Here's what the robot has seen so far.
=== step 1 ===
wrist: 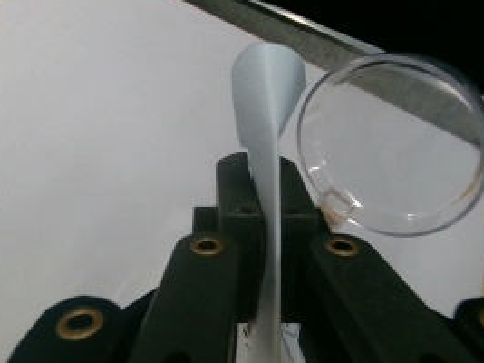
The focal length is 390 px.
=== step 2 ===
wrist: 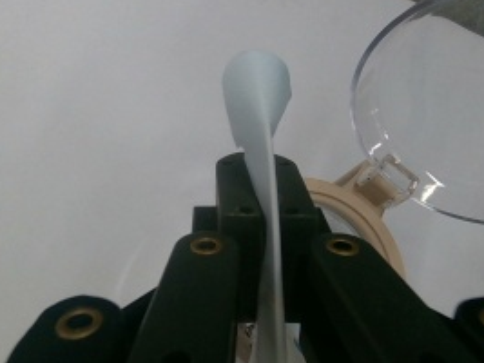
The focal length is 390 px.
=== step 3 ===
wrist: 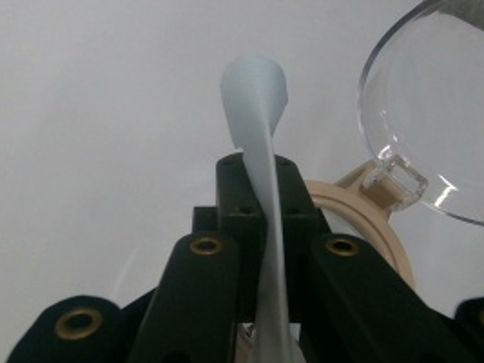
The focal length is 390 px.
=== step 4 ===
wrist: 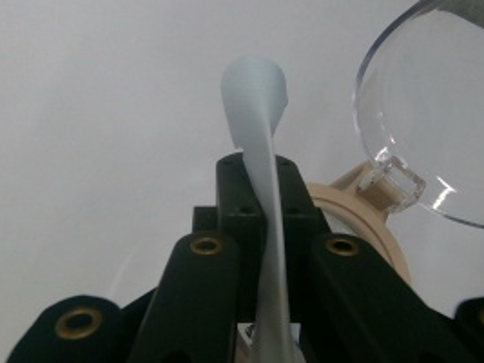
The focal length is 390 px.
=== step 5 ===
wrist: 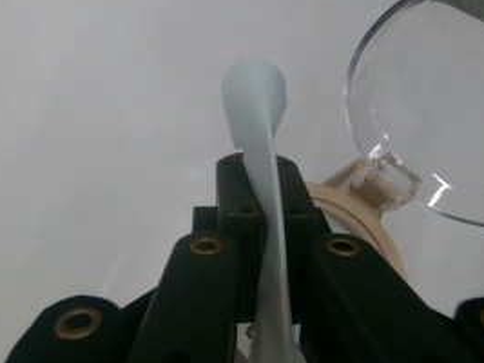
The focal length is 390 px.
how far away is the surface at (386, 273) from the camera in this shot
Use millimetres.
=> 72 mm
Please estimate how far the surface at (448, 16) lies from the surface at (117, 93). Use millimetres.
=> 266 mm
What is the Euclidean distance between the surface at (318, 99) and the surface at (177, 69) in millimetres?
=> 97 mm
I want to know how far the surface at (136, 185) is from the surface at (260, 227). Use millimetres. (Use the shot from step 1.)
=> 228 mm
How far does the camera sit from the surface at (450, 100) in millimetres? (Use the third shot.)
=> 305 mm
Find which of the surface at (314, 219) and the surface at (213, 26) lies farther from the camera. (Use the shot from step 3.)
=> the surface at (213, 26)
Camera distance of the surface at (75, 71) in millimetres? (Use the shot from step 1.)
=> 348 mm
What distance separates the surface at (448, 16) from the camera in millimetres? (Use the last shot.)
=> 323 mm
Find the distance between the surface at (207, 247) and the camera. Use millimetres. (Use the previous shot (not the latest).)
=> 80 mm
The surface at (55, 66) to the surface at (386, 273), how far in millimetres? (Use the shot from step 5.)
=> 237 mm
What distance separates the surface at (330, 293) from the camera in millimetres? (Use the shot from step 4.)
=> 69 mm
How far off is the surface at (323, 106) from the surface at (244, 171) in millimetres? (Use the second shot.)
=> 190 mm
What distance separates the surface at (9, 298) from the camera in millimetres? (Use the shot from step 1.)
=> 239 mm
